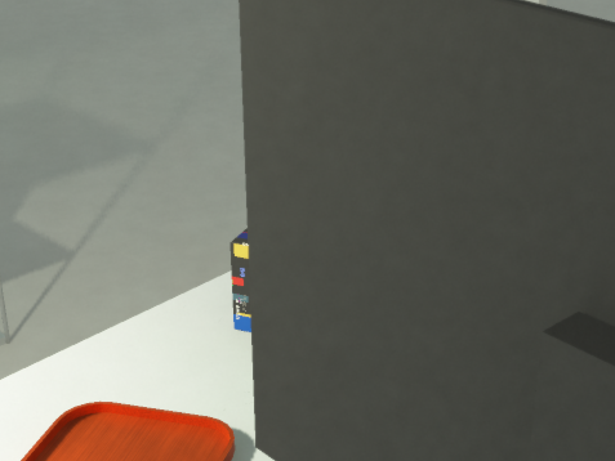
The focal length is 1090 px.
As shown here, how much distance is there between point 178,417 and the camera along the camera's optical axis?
0.86 meters

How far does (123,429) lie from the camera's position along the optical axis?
853mm

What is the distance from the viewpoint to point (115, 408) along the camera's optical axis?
2.857 ft

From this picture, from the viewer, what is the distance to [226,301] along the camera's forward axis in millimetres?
1041

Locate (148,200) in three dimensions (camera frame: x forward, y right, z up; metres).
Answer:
(2.773, -0.393, 0.075)

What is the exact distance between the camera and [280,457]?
0.68 metres

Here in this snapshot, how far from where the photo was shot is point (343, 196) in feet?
1.82

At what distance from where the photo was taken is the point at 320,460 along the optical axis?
0.64 metres

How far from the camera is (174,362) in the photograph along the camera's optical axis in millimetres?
945

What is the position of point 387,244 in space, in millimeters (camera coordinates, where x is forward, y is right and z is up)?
(538, 39, -7)

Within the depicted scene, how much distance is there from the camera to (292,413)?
0.65m

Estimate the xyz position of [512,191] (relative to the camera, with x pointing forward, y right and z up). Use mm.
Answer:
(464, 88, 17)

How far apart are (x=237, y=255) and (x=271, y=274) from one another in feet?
1.11

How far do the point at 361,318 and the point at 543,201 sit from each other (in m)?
0.15
